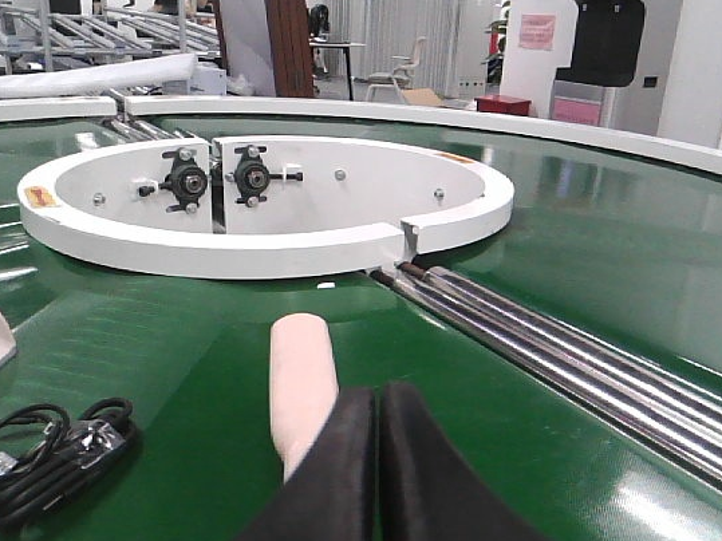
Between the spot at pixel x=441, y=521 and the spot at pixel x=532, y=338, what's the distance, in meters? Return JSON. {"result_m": 0.499}
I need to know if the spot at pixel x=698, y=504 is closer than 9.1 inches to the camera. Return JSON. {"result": false}
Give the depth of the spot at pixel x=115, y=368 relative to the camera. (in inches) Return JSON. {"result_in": 19.1}
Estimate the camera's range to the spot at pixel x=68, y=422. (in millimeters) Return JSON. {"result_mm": 383}
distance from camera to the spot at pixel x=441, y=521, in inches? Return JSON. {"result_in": 3.1}
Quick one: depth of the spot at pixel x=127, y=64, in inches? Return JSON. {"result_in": 75.3}
